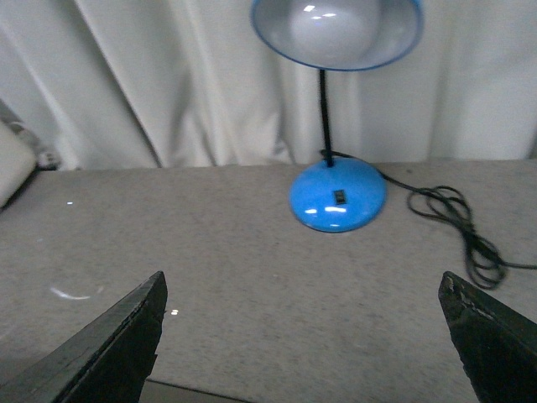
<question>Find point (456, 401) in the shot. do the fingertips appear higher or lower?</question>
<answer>higher</answer>
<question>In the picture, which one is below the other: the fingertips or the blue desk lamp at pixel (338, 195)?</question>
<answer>the fingertips</answer>
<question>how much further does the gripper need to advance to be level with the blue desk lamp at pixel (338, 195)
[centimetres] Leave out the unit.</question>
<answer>31.9</answer>
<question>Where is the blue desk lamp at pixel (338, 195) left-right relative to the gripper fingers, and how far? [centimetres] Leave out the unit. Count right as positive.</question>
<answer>8.4</answer>
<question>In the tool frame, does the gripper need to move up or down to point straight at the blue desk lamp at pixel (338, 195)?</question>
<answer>down</answer>
